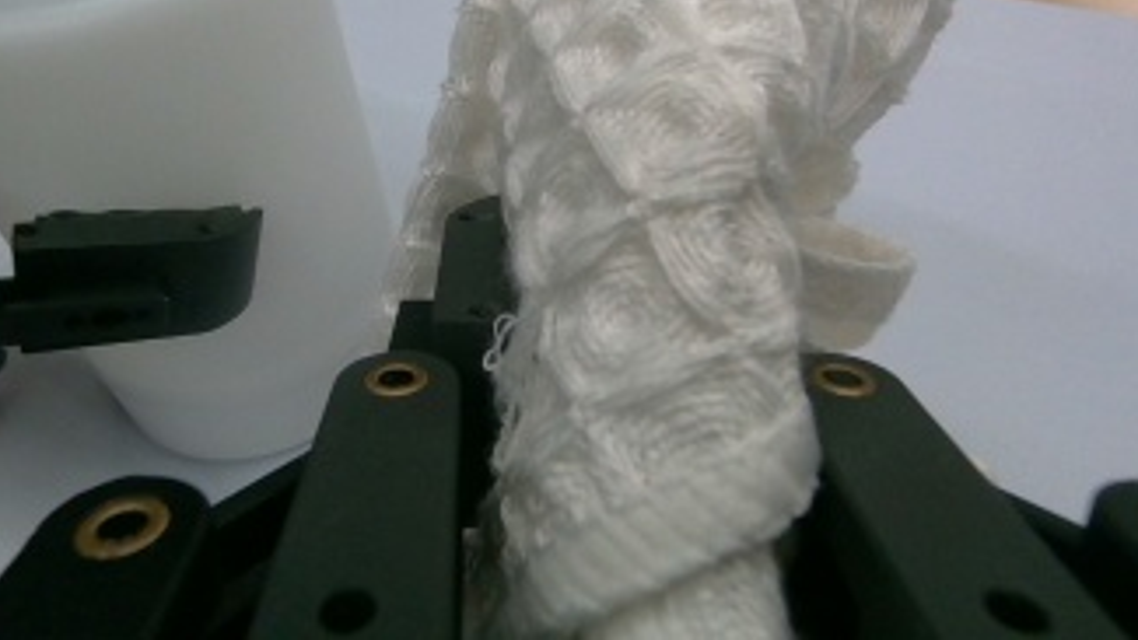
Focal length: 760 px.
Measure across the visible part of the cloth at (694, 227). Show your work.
True size: about 6.9 cm
Edges: (427, 173), (907, 270)
Size in the image = sqrt((907 - 427)^2 + (270 - 173)^2) = 490 px
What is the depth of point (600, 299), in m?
0.06
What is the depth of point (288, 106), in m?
0.15
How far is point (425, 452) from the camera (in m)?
0.07
